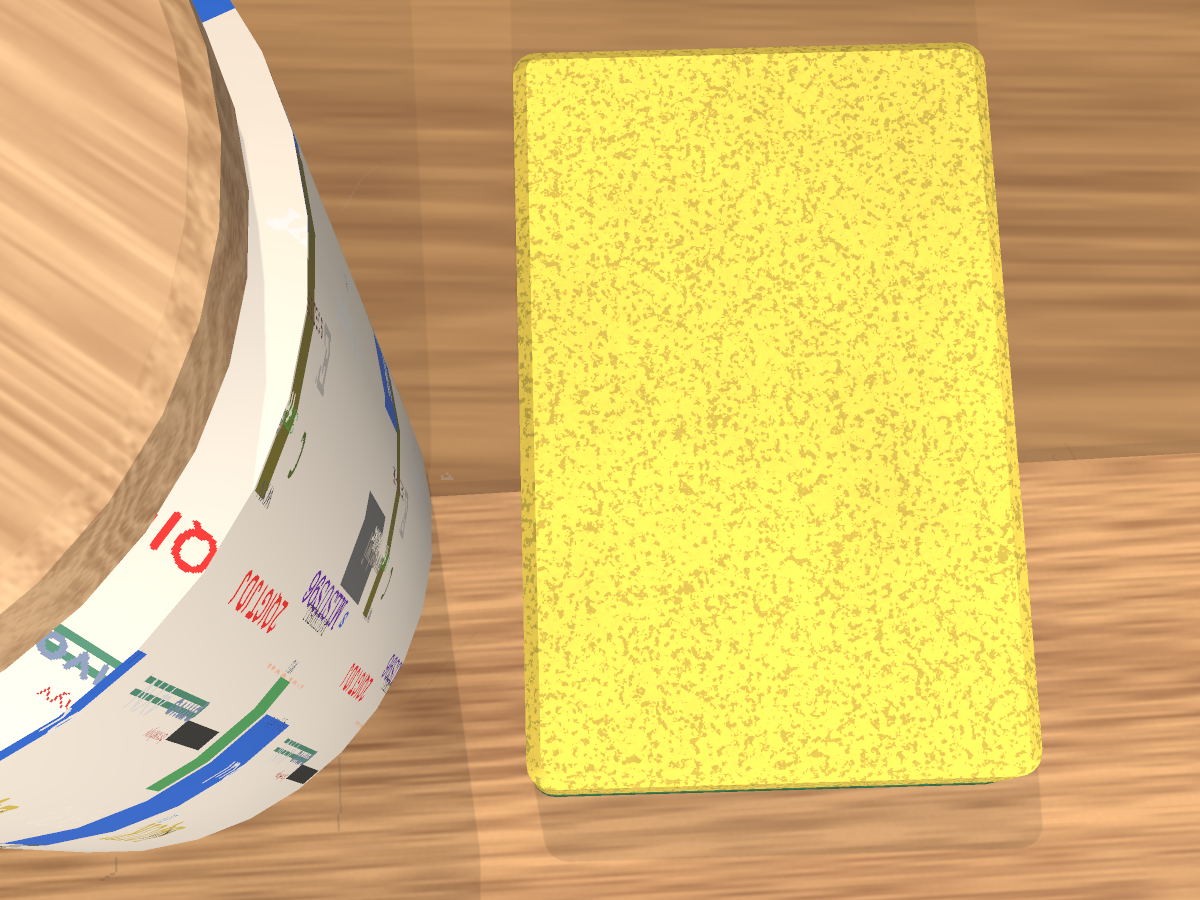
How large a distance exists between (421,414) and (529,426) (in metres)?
0.032

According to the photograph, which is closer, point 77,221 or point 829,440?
point 77,221

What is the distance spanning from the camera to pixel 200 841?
0.261m

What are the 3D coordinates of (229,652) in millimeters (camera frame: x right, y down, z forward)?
(-34, 19, 167)

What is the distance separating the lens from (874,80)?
262mm

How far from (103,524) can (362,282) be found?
0.156 meters

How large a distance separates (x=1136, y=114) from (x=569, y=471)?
0.113m

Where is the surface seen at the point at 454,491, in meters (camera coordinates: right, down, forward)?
(-0.022, 0.006, 0.274)

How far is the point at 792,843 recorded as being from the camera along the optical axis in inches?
10.28

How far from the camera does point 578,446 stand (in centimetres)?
24.9

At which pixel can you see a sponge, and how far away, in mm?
(766,424), 250 mm

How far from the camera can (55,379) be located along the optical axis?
0.415ft

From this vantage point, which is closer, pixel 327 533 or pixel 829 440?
pixel 327 533

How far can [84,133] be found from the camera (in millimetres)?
131

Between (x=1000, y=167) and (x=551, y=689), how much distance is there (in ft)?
0.370

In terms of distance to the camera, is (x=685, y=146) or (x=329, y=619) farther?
(x=685, y=146)

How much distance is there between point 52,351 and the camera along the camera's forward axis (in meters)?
0.127

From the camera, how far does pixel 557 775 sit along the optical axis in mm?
239
